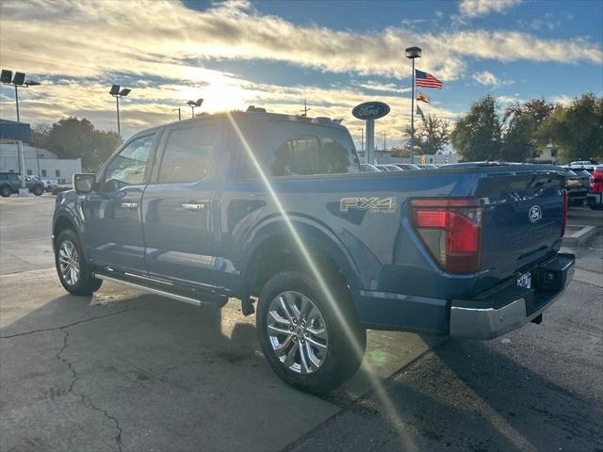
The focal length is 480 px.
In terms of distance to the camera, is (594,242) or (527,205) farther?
(594,242)

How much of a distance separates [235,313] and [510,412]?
307 cm

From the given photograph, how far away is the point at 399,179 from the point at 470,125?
5133 cm

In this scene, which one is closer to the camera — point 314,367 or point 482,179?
point 482,179

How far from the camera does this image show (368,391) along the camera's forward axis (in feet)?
11.2

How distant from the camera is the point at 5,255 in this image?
354 inches

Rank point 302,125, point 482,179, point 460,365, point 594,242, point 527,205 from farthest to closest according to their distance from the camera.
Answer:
point 594,242 > point 302,125 > point 460,365 > point 527,205 > point 482,179

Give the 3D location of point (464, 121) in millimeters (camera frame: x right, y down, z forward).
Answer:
(17139, -10916, 50594)

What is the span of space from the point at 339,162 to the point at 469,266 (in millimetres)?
2449

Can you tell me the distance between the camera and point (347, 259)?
10.2 ft

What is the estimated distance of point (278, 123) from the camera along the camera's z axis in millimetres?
4375

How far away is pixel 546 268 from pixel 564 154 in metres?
50.1

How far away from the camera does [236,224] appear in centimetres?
382

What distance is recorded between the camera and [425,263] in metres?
2.77

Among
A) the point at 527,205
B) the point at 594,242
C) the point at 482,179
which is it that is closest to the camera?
the point at 482,179

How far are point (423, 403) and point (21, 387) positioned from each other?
2.88 metres

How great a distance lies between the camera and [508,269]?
10.2ft

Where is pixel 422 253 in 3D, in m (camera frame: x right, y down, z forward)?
(0.70, 0.16, 2.78)

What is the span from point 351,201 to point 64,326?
351 centimetres

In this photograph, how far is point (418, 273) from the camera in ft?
9.22

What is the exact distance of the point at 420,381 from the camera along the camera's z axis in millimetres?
3592

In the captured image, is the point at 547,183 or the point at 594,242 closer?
the point at 547,183

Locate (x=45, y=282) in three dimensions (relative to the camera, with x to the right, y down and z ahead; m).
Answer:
(-3.63, 0.81, 6.85)
